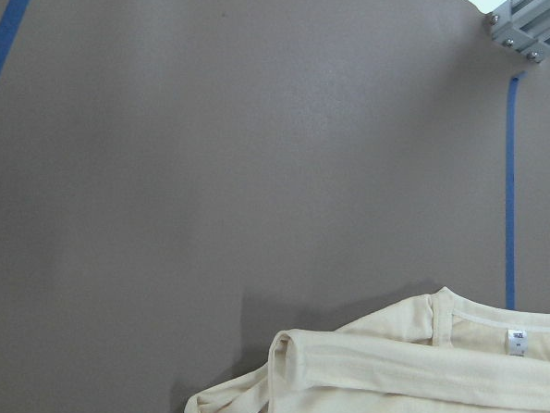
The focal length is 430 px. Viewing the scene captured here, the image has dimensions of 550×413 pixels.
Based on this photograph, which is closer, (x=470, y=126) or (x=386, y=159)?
(x=386, y=159)

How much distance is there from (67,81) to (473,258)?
320 millimetres

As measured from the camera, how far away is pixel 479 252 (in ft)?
1.146

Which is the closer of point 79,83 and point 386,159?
point 79,83

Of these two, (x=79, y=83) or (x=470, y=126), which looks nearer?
(x=79, y=83)

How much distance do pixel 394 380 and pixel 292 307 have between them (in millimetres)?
86

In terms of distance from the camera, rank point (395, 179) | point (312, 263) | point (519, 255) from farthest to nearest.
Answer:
point (519, 255) → point (395, 179) → point (312, 263)

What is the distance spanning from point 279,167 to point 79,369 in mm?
171

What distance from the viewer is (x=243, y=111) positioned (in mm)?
298

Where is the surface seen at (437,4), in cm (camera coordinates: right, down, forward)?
(15.1, -18.7, 39.7)

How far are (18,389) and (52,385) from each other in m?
0.015

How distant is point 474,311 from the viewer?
33.3cm

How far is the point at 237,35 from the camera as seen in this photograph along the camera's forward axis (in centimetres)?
30.9

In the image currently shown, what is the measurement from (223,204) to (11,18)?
0.545ft

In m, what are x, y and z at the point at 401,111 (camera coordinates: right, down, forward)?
(0.104, -0.078, 0.352)

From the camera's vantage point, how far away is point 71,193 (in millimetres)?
245

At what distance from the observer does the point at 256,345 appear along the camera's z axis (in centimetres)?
26.6

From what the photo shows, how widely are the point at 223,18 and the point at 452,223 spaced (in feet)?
0.775

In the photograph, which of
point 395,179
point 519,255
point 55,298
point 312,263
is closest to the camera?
point 55,298

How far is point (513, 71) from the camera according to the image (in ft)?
1.367

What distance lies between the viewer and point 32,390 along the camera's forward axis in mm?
217

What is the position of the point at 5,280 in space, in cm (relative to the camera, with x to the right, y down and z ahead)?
(-14.0, 3.8, 22.4)

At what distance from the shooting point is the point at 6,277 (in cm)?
22.4
